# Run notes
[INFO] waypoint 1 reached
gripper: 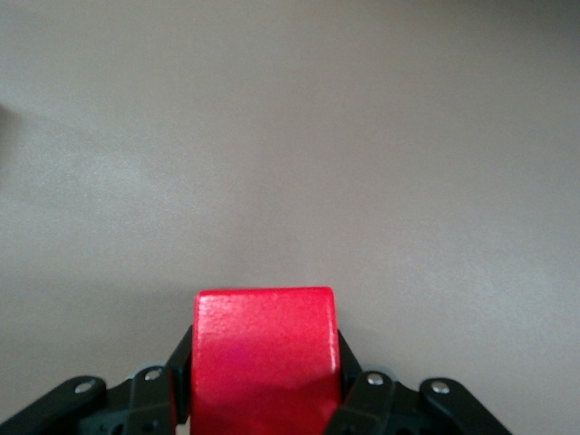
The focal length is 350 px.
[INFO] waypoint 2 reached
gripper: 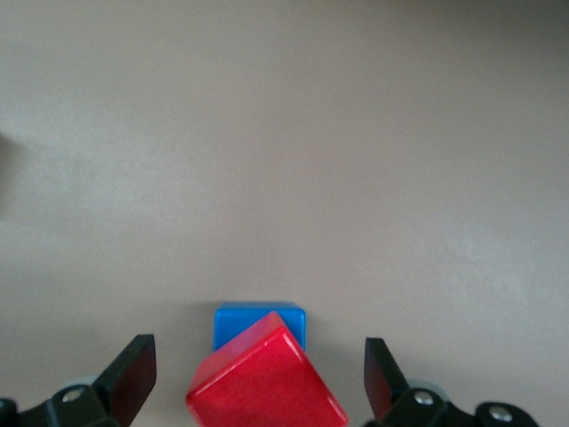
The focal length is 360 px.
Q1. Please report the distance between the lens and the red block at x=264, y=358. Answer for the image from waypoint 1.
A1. 123 mm

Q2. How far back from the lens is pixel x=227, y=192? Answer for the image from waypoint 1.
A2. 223 mm

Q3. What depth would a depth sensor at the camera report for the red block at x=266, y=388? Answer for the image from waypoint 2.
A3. 143 mm

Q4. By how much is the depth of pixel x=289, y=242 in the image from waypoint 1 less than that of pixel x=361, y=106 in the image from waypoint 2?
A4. 45 mm

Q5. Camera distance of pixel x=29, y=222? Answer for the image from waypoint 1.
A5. 204 mm

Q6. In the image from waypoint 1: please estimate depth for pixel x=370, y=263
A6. 227 mm

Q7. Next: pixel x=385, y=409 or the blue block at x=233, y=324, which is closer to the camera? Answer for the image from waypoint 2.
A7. pixel x=385, y=409

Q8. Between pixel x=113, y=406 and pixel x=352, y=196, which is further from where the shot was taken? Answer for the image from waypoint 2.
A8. pixel x=352, y=196

